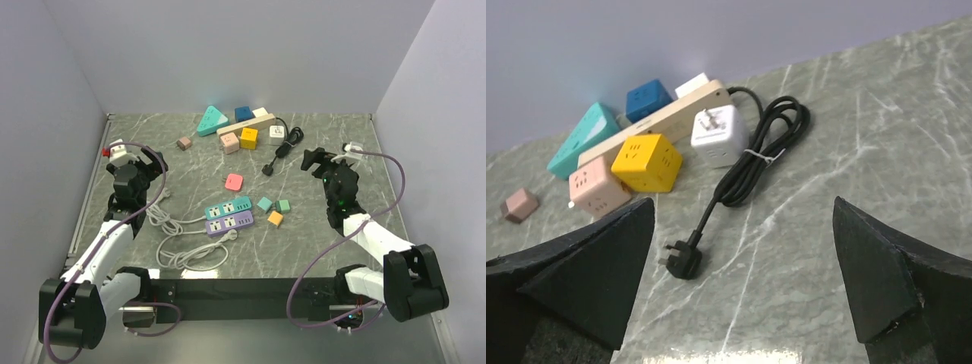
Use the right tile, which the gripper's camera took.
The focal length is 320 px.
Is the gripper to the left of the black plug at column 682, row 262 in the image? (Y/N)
N
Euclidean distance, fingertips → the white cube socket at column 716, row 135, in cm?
24.4
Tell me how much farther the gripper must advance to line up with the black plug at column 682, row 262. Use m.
0.056
